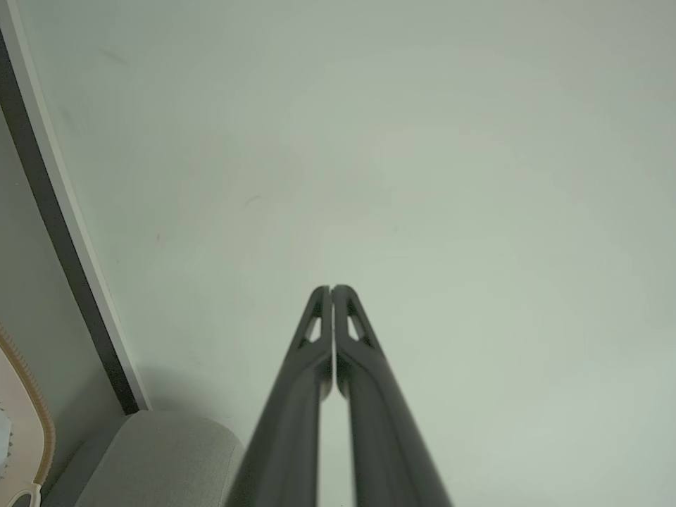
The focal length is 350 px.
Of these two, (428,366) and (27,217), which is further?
(428,366)

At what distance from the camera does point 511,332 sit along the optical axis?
0.696m

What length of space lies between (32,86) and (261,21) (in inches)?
13.66

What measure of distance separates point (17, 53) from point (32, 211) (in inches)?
9.41

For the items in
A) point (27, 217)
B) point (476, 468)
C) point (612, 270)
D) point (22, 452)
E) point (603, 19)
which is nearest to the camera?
point (22, 452)

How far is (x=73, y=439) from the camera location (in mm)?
624

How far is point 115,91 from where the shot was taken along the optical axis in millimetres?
486

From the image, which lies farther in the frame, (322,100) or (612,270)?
(612,270)

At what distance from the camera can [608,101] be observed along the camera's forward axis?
1.649 ft

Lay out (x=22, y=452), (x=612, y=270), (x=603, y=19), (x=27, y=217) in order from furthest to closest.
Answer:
(x=612, y=270), (x=27, y=217), (x=603, y=19), (x=22, y=452)

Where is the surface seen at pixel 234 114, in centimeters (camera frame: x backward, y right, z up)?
(-50.5, -15.1, 20.4)

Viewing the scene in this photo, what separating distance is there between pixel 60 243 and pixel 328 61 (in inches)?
21.79

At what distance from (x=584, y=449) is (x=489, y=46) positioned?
988mm

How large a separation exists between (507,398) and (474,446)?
0.179 meters

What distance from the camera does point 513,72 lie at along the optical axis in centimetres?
48.7

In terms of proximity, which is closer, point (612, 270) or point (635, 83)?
point (635, 83)

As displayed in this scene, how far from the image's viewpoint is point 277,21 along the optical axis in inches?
17.91

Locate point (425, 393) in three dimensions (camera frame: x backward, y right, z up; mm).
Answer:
(-772, 200, -318)

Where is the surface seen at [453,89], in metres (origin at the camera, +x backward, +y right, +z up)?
(-0.497, 0.163, 0.231)

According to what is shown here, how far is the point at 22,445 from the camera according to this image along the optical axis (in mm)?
398

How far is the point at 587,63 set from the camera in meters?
0.481

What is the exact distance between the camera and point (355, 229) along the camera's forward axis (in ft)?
1.935

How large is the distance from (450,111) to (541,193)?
0.674ft
